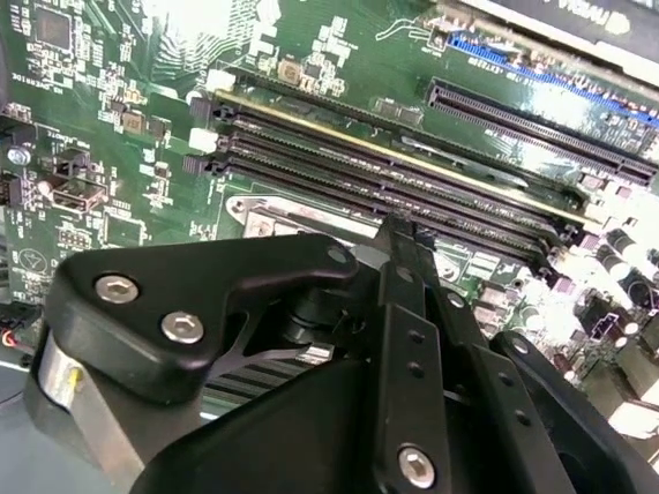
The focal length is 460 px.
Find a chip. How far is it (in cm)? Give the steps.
Pixel: (52, 25)
Edges: (36, 28), (70, 28)
Apparent size = 70 − 36 = 34 px
Actual size ≈ 1.2 cm
Distance from the camera = focal length × actual size / apparent size = 460 × 1.2 / 34 = 16.2 cm
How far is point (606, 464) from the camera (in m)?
0.09
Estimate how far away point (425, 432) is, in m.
0.07
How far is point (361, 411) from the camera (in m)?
0.07
